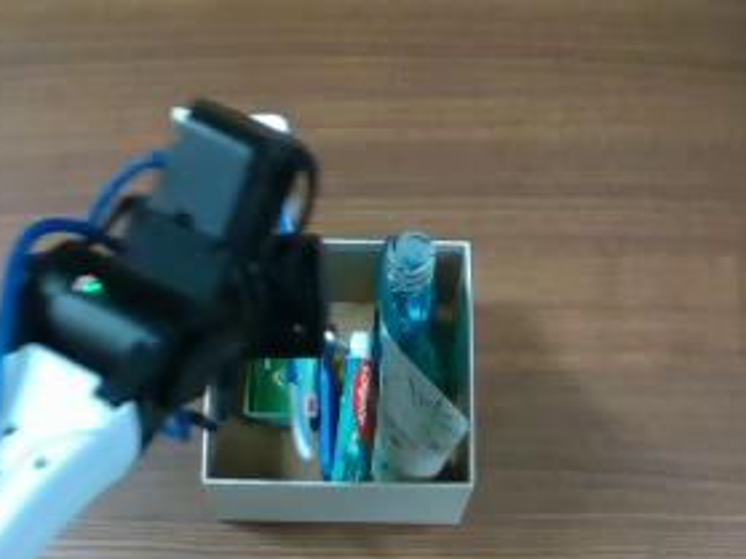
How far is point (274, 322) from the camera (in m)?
0.66
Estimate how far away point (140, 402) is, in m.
0.49
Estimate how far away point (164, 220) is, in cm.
53.5
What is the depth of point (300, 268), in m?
0.65
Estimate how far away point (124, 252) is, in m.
0.54
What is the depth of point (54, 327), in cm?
48.4
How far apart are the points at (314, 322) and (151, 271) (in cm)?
13.5
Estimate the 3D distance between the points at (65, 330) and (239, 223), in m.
0.11
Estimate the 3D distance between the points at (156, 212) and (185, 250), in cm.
2.1
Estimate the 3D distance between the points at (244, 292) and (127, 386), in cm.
14.4
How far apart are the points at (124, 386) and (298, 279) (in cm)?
20.0
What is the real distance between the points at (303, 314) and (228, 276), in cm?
7.4
